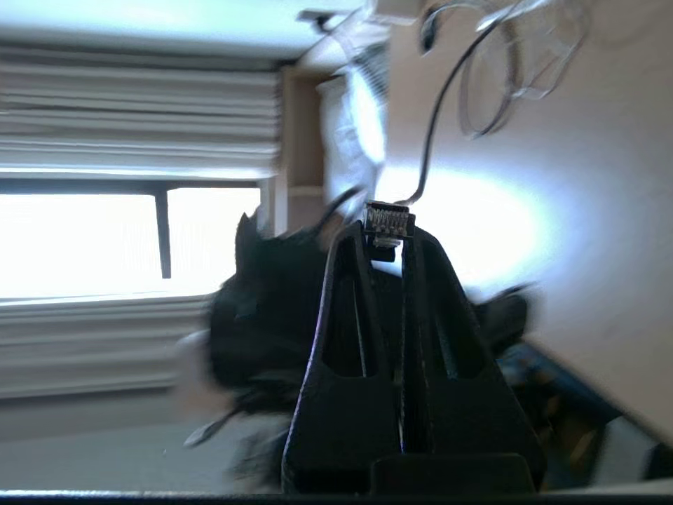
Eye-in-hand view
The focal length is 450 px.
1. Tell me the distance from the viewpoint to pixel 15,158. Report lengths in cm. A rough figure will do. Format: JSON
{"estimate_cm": 236}
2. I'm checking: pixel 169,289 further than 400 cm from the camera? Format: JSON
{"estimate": false}
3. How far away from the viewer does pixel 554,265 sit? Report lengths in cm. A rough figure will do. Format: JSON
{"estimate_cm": 53}
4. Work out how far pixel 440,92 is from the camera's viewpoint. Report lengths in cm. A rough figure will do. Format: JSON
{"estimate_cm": 78}
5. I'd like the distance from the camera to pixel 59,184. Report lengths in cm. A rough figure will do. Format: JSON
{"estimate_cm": 263}
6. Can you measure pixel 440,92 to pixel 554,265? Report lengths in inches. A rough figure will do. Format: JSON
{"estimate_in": 15}
